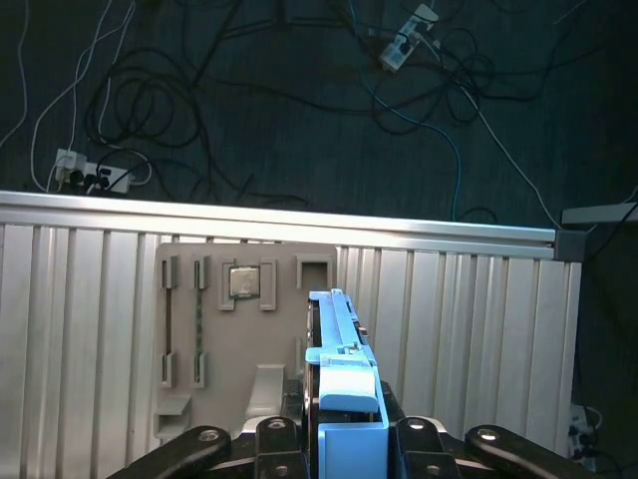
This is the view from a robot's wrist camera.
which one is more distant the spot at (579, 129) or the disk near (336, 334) The spot at (579, 129)
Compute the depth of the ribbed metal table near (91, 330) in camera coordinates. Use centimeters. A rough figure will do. Approximately 45 cm
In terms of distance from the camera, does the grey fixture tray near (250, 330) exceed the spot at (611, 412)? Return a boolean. False
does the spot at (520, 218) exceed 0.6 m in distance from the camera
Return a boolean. True
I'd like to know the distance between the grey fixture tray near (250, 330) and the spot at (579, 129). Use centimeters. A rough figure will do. Approximately 135 cm
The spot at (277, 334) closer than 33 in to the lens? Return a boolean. True
